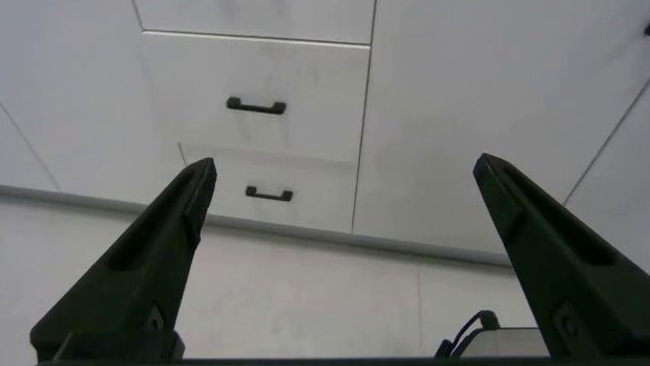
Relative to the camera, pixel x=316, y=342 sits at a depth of 71.1 centimetres.
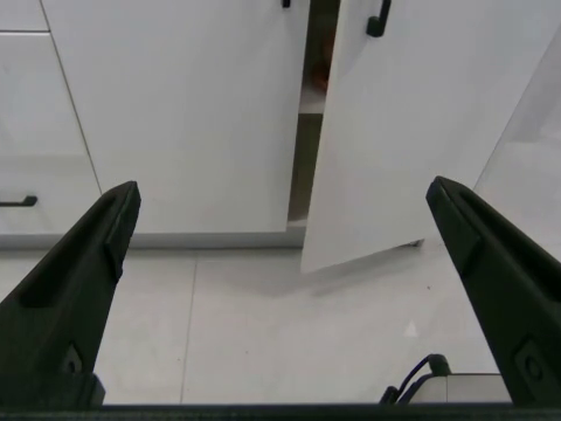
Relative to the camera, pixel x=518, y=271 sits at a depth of 9.0 centimetres.
